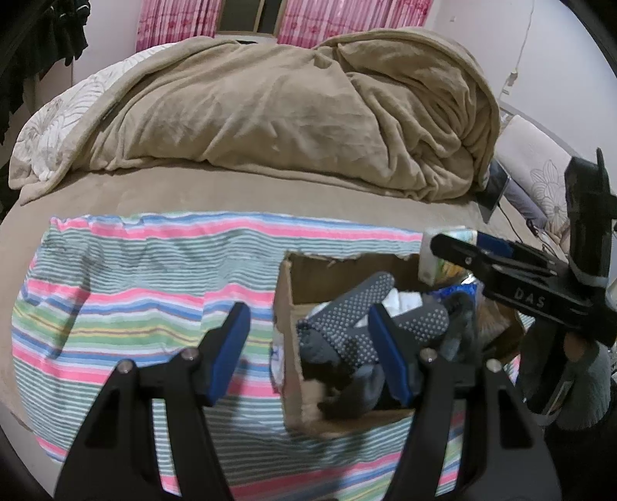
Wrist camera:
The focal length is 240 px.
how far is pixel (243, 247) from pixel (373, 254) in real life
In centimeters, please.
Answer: 12.8 cm
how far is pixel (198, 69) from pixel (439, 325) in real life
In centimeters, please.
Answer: 56.5 cm
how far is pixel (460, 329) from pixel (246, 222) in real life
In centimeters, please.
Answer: 22.2 cm
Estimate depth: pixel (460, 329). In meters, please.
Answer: 0.132 m
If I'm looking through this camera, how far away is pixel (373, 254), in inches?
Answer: 7.4 in
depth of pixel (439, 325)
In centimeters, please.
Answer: 11.8 cm
